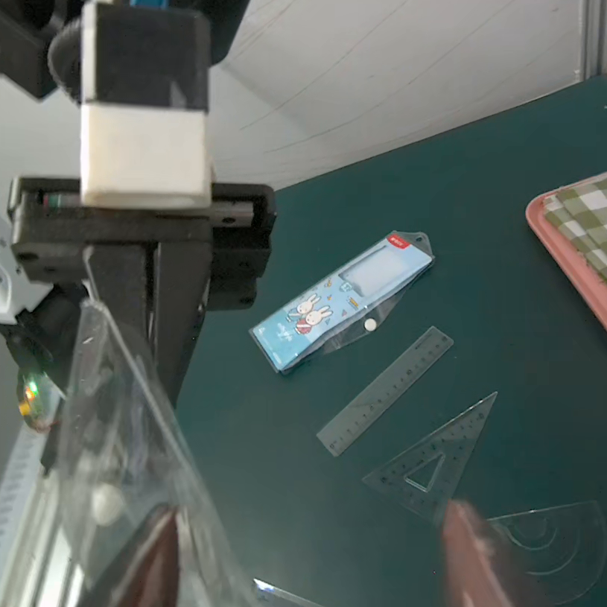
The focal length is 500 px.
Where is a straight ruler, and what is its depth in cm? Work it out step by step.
Position in the image: (373, 401)
Opposite edges: (325, 446), (442, 333)
Size in the image = √((442 - 325)² + (446 - 333)²) = 163 px
Actual size ≈ 16.3 cm
Depth = focal length × actual size / size in the image = 500 × 16.3 / 163 = 50.0 cm
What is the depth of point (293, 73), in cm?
73.3
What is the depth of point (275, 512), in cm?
43.9
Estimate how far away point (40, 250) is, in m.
0.185
